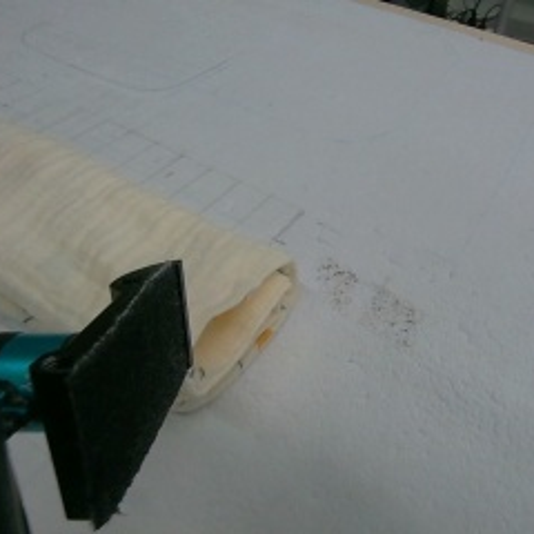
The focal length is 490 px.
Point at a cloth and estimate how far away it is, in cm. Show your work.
Location: (12, 214)
Edge pixels: (10, 314), (86, 158)
Apparent size = √((86 - 10)² + (314 - 158)²) = 174 px
Physical size ≈ 7.3 cm
Distance = focal length · physical size / apparent size = 490 · 7.3 / 174 = 20.6 cm
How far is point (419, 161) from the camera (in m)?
0.270
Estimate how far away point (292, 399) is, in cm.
16.9
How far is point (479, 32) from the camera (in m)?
0.414
